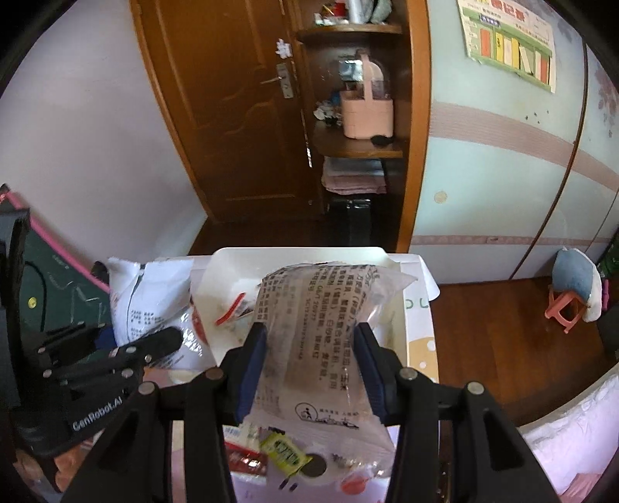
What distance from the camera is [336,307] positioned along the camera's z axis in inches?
4.55

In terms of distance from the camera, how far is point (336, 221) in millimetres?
1170

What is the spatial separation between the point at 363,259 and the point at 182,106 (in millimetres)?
1412

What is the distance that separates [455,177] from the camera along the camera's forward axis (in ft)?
2.143

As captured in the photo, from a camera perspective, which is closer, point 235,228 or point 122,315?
point 122,315

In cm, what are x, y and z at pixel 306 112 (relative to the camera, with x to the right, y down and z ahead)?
(-1.9, -79.8, 103.9)

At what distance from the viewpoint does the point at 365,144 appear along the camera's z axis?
2.384ft

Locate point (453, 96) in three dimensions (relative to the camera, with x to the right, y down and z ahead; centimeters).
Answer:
(39.9, -47.6, 44.0)

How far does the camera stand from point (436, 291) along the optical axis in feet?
1.901

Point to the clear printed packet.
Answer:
(313, 341)

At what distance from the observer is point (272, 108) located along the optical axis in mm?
1024

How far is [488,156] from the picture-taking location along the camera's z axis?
0.559 m

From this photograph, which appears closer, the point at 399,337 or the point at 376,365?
the point at 376,365

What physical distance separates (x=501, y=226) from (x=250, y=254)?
1018mm

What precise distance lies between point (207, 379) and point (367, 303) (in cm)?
8.4

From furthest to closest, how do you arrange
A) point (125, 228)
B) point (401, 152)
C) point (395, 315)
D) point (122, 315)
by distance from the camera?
1. point (125, 228)
2. point (401, 152)
3. point (395, 315)
4. point (122, 315)

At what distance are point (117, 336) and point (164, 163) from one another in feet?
4.748

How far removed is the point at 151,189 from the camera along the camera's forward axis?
108.7 centimetres
